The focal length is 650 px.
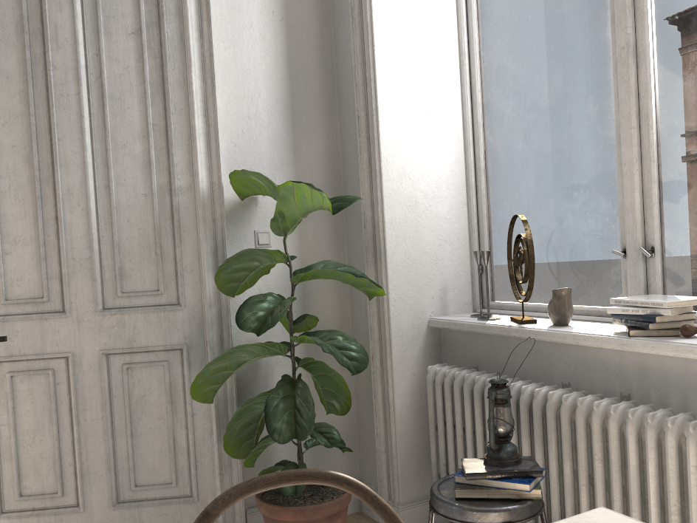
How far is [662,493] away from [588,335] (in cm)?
52

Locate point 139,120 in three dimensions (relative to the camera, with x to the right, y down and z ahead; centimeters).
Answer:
(-91, -61, 285)

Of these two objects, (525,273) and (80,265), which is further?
(80,265)

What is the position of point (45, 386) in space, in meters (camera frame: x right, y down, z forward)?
(-1.32, 0.54, 2.82)

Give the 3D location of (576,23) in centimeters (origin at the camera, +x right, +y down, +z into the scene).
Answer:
(87, -91, 252)

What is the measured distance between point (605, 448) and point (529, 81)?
4.97 feet

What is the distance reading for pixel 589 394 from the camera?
226cm

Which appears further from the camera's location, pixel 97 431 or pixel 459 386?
pixel 97 431

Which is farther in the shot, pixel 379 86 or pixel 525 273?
pixel 379 86

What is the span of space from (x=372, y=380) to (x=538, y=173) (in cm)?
115

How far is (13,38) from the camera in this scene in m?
2.80

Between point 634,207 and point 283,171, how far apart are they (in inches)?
59.6

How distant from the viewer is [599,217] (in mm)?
2474

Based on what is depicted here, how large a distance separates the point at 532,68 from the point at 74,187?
2.00m

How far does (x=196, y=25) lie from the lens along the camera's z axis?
285 centimetres

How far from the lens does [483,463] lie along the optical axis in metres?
1.97

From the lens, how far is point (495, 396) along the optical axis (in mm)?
1937

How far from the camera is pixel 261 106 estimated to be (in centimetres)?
299

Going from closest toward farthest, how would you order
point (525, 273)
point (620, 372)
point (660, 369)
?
point (660, 369)
point (620, 372)
point (525, 273)

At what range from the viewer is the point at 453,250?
3.04 m

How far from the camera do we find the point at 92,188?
9.28ft

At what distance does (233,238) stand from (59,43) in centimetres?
110

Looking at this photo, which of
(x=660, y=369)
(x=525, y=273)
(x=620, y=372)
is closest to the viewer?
(x=660, y=369)
